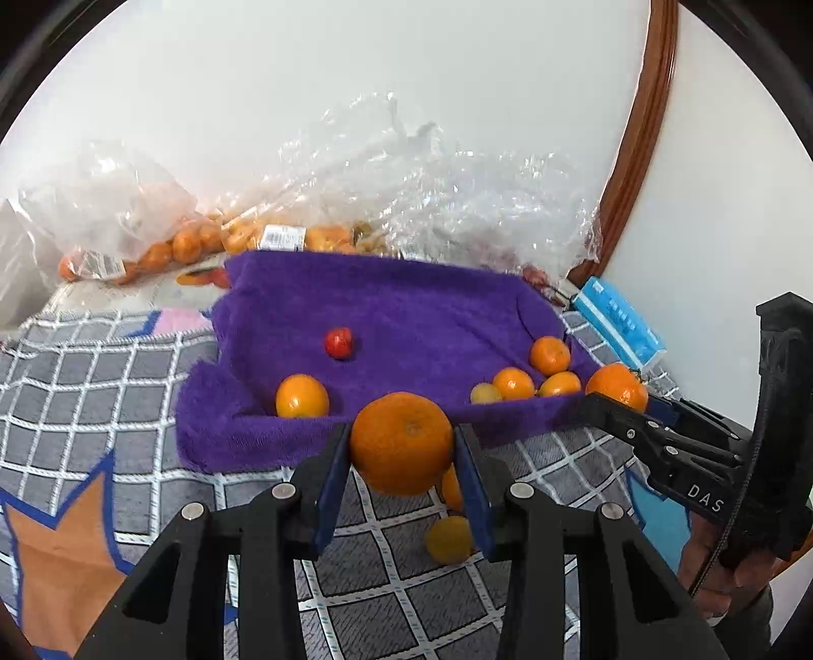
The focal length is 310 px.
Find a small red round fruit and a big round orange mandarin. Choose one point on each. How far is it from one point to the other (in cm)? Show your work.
Small red round fruit: pixel (339, 343), depth ~ 22.8 cm
Big round orange mandarin: pixel (402, 442), depth ~ 10.2 cm
Gap in the image plane ~ 5.9 cm
Depth gap = 22.8 - 10.2 = 12.6 cm
Total distance = sqrt(gap in the image plane**2 + depth gap**2) = sqrt(5.9**2 + 12.6**2) = 13.9 cm
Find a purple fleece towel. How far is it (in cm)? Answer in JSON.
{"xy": [407, 315], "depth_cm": 31.2}
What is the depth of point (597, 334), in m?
0.384
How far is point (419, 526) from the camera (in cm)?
15.9
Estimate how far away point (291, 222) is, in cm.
33.4
